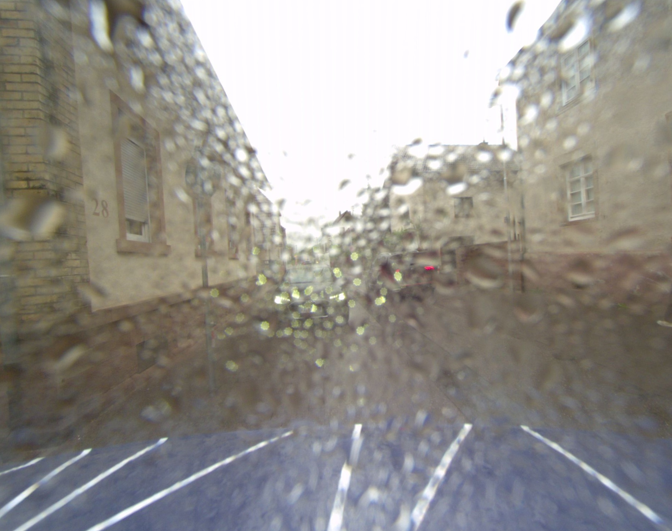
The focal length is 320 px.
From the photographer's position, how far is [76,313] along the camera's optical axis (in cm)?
354

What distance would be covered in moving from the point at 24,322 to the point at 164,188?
337 centimetres

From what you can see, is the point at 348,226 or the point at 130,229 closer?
the point at 130,229

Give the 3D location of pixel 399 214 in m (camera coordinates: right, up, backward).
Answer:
(5.20, 4.08, -25.49)

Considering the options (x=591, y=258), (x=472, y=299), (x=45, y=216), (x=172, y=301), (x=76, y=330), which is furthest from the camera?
(x=472, y=299)

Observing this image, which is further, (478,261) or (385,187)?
(385,187)

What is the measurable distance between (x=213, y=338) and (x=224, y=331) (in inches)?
28.7

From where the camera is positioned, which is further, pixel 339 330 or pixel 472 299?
pixel 472 299

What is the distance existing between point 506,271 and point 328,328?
22.6ft

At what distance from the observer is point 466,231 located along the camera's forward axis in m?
20.4

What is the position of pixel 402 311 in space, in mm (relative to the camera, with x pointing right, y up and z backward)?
(2028, -1363, -9580)

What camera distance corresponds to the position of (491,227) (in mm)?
20604

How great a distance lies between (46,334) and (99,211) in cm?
158

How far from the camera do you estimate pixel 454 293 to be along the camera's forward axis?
1186 cm

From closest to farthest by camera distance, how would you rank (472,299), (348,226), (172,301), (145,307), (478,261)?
(145,307)
(172,301)
(472,299)
(478,261)
(348,226)

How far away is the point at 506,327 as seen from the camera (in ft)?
21.5

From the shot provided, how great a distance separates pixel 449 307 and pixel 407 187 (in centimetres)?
1566

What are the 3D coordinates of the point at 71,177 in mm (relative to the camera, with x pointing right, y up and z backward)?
(-2764, 933, -3640)

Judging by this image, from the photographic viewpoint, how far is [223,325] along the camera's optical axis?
8700 millimetres

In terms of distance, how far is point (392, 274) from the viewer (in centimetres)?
987

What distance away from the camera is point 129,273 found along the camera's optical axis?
4.60 meters

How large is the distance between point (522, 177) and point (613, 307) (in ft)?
15.3

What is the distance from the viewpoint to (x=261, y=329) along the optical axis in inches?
325
